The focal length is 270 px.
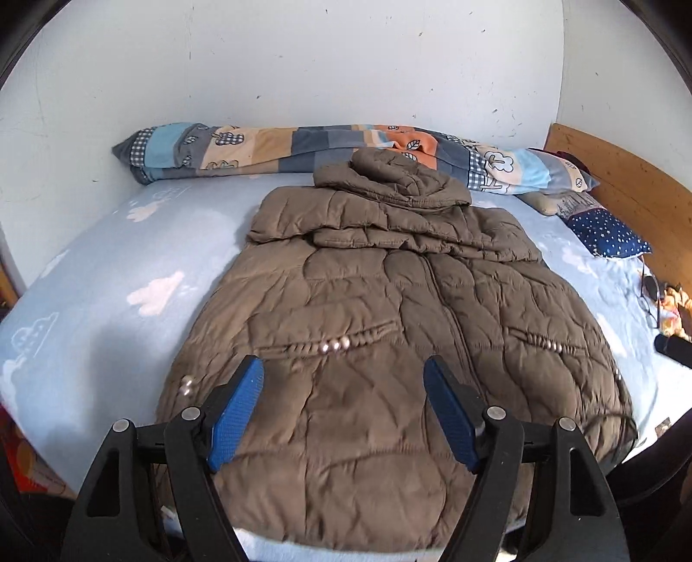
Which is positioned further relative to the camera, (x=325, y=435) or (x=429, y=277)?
(x=429, y=277)

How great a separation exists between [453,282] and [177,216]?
557 millimetres

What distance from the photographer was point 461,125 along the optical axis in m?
1.033

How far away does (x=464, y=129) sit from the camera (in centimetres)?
104.6

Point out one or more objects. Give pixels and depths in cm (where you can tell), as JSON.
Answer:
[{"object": "patchwork quilt roll", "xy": [329, 147], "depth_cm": 71.3}, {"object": "dark blue starred pillow", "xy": [606, 234]}, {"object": "wooden headboard", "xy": [623, 182]}, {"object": "brown quilted hooded coat", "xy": [381, 311], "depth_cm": 24.4}]

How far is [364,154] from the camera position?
452mm

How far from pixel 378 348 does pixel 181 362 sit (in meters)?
0.173

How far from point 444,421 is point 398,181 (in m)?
0.413

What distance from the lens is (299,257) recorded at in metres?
0.324

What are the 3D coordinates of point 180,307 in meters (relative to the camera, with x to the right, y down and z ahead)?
(-0.203, 0.022, 0.287)

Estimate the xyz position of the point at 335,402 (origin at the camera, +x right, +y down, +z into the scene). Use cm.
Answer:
(-0.6, 8.1, 17.9)

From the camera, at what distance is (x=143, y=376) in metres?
0.205

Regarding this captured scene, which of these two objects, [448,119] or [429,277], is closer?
[429,277]

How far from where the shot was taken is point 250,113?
39.02 inches

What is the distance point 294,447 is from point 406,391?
0.090 meters

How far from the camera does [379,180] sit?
43.8cm

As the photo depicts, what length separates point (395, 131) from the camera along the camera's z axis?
2.546 feet

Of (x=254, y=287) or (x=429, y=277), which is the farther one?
(x=429, y=277)
